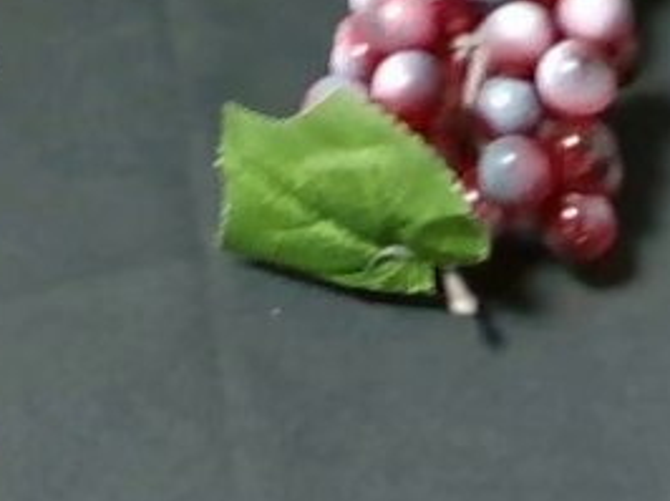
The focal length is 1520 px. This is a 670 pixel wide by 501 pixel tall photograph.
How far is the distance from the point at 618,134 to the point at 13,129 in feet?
0.550

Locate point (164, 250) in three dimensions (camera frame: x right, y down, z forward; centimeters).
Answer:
(-4.5, 0.0, 41.9)

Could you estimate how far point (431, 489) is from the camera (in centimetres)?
39.0

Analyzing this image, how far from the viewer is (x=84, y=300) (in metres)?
0.416

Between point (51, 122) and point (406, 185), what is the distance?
0.393 ft

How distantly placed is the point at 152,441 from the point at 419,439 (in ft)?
0.223

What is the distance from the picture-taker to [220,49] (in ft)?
1.443

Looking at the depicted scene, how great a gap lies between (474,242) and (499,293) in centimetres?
4.0

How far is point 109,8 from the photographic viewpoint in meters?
0.447

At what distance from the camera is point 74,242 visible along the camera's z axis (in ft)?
1.384

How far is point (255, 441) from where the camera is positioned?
1.307 ft

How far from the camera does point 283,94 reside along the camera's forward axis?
1.422ft

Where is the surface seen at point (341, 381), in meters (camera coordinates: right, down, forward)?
(0.002, 0.034, 0.402)

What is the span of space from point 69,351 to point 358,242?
0.275 feet

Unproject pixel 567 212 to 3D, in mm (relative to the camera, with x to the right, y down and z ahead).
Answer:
(58, -9, 381)

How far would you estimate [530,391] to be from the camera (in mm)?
397

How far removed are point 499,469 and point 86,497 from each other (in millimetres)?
104

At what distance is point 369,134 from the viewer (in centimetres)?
36.5
